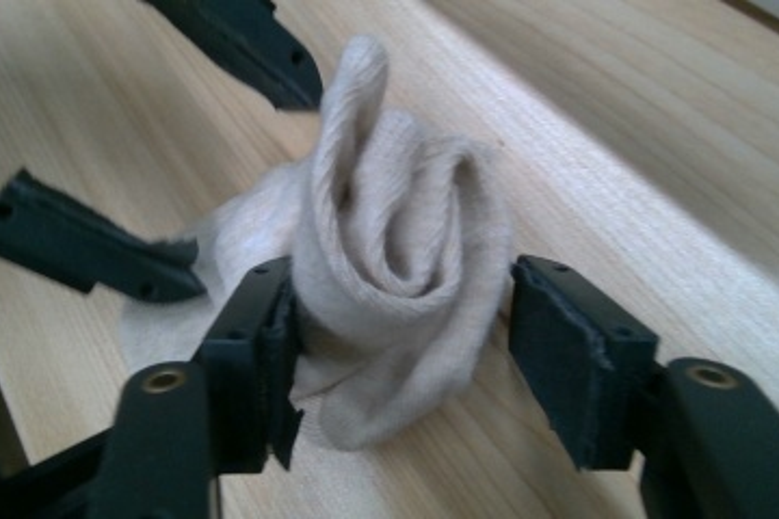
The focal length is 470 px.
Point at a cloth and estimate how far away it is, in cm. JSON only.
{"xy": [384, 213], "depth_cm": 6.8}
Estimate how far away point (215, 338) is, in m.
0.06
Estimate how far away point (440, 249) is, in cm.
7.3
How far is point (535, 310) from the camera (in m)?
0.08
